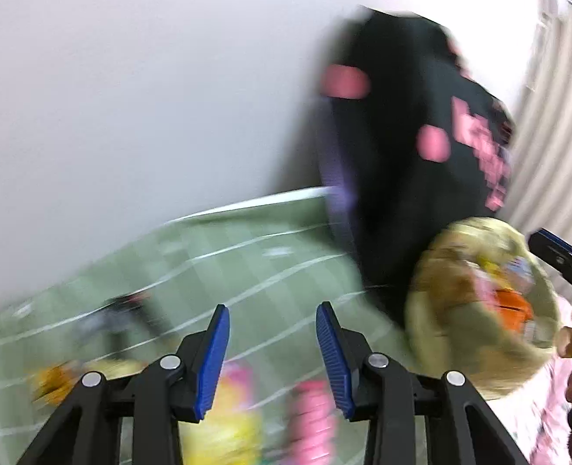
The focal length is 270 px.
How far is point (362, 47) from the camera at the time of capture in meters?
0.208

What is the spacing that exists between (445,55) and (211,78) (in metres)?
0.286

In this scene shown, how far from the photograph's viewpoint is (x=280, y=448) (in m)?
0.167

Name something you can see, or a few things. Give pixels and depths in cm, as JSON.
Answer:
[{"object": "yellow wrapper", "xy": [226, 453], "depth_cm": 12.2}, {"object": "green checked cloth", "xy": [230, 265], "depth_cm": 23.9}, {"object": "yellowish trash bag", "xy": [461, 318], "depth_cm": 21.6}, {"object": "pink wrapper", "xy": [313, 440], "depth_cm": 16.1}]

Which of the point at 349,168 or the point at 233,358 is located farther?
the point at 349,168

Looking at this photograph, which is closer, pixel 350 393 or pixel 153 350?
pixel 350 393

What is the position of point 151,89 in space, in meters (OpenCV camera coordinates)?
(-0.099, -0.110, 0.162)

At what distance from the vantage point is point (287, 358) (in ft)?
0.734

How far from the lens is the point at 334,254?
11.38 inches

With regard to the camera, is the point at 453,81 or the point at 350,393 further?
the point at 453,81

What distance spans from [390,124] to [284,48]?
0.121 meters

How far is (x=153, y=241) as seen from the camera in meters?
0.227

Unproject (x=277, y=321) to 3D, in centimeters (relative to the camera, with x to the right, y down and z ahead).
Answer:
(-0.7, 8.0, 23.0)

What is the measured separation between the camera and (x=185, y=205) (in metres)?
0.251

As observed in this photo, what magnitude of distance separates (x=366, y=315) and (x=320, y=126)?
0.196m

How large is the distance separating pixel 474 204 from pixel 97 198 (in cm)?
47.0

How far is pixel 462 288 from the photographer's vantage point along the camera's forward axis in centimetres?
21.6

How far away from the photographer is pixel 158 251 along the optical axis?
0.751 ft
